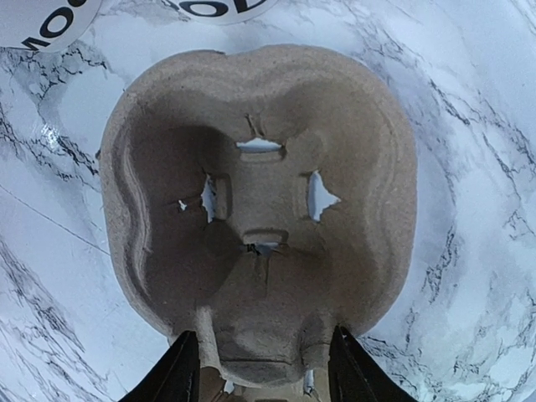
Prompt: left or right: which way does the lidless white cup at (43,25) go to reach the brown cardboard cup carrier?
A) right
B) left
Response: A)

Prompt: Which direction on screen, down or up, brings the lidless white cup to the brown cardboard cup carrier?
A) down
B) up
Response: A)

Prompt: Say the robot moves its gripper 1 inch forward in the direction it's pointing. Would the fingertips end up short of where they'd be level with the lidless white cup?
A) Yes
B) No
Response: A)

